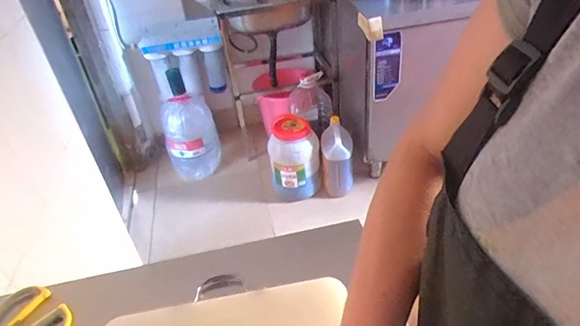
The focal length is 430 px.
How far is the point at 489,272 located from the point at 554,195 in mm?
40

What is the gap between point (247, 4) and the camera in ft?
6.180

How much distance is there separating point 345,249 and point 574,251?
1.585 ft

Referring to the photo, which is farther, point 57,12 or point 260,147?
point 260,147

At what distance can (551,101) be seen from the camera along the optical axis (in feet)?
0.543

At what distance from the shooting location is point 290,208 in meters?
1.804

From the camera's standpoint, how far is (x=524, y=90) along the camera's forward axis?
18.3 cm

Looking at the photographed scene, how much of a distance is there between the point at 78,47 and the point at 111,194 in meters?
0.814

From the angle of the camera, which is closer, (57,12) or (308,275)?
(308,275)

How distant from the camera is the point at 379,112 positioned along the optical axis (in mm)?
1700

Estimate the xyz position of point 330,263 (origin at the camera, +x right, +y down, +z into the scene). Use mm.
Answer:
(58, 144, 615)

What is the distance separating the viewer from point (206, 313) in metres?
0.550

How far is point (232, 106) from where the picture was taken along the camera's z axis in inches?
84.14

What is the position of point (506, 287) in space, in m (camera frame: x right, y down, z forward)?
(0.084, 0.048, 0.166)

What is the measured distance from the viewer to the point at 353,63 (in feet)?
6.627

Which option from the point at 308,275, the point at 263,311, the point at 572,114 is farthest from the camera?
the point at 308,275

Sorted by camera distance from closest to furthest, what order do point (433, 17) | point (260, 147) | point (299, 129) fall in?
point (433, 17), point (299, 129), point (260, 147)

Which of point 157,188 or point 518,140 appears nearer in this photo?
point 518,140

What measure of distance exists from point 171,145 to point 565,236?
194.8 cm

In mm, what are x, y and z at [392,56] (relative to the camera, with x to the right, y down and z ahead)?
(357, -372, 1489)

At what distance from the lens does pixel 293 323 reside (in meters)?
0.526

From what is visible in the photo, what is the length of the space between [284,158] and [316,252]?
1127 mm

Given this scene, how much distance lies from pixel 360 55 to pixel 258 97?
1.713 ft
